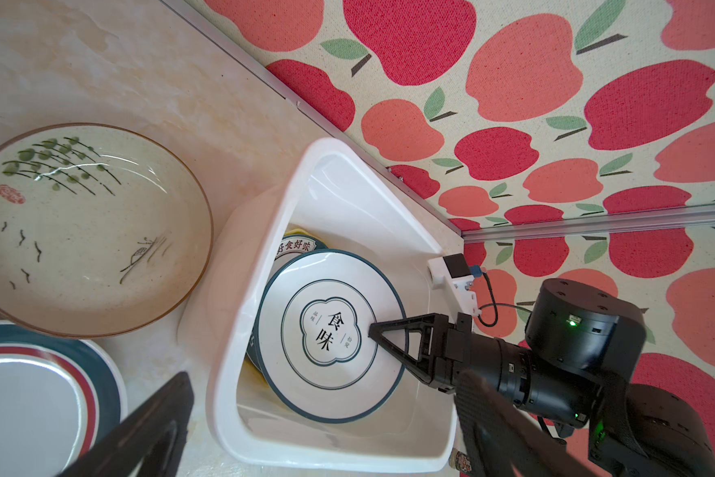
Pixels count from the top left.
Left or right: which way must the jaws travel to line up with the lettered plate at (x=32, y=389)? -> left
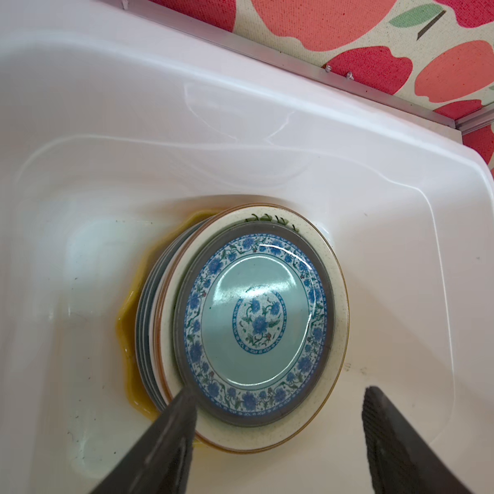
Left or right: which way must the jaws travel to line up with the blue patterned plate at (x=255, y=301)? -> left
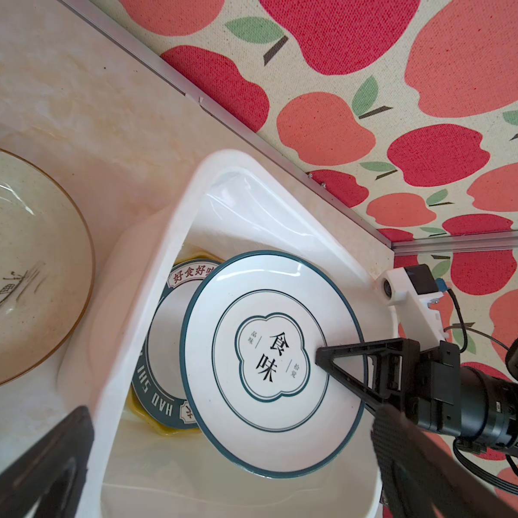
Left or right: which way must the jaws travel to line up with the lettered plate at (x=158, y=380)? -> left
